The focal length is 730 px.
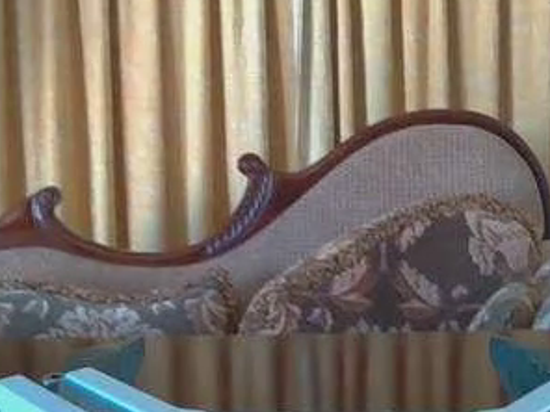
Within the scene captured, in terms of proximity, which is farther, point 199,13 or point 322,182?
point 199,13

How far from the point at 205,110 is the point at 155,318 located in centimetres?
94.9

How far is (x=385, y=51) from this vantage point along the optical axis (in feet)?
8.176

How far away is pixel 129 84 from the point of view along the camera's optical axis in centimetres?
249.0

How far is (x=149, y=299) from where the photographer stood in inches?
70.76

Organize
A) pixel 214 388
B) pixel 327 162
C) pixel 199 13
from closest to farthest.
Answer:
pixel 214 388 < pixel 327 162 < pixel 199 13

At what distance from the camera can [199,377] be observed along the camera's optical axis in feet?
2.126

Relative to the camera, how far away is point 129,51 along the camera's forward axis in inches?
97.30

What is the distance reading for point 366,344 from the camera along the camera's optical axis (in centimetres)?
73.7

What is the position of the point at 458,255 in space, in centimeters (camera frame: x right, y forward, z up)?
(42.4, 168.1, -11.3)

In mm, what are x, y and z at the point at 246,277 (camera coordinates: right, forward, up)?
(-73, 1892, -184)

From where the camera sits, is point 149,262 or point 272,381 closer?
point 272,381

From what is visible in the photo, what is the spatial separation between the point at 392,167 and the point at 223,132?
771 millimetres

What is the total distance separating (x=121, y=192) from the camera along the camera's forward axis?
99.56 inches

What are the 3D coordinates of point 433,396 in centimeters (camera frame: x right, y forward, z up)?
(13.2, 60.4, -15.7)

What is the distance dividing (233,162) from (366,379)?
1.894 m

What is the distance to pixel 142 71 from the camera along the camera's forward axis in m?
2.472

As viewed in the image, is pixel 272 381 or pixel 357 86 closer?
pixel 272 381

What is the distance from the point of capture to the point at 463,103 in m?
2.476

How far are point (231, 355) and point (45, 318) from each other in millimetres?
1151

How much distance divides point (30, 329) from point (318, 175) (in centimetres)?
83.0

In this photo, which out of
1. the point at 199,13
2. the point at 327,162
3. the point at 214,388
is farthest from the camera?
the point at 199,13

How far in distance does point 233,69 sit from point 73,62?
0.551 m
